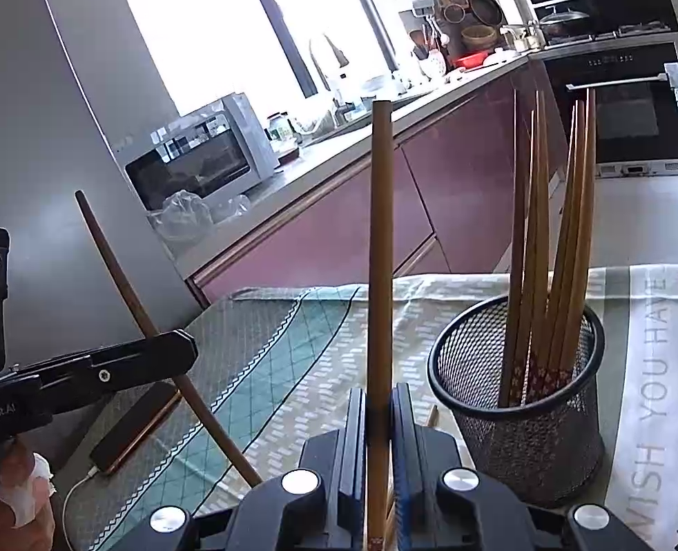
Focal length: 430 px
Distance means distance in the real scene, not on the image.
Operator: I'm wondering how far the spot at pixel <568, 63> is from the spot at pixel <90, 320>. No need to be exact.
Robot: They're about 2.3 meters apart.
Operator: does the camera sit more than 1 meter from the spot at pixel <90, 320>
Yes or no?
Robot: No.
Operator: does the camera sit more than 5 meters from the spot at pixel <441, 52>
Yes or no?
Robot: No.
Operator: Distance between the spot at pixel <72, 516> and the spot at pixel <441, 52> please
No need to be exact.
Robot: Looks like 2.5 meters.
